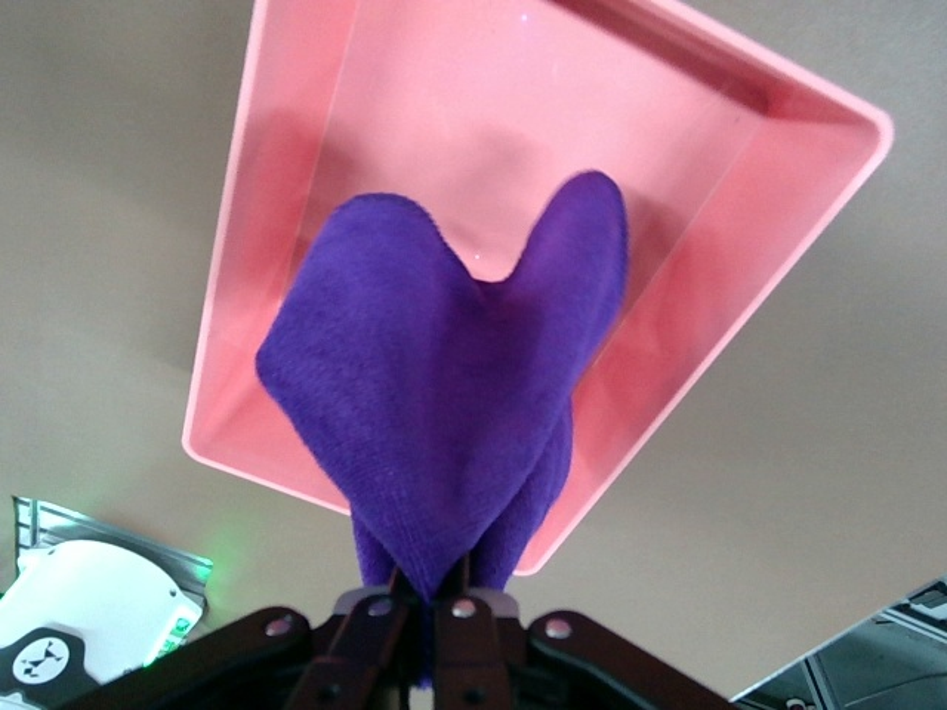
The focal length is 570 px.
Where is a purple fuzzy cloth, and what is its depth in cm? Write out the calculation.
Location: (422, 377)
Endpoints: (278, 314), (570, 405)
Apparent span = √((570 − 278)² + (405 − 314)²) = 306 px
Actual span ≈ 9.9 cm
Distance = focal length × actual span ÷ apparent span = 570 × 9.9 ÷ 306 = 18.4 cm
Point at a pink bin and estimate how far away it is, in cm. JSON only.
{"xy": [462, 107], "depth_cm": 31.7}
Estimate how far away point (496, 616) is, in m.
0.121
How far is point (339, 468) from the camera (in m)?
0.166
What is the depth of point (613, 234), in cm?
23.6
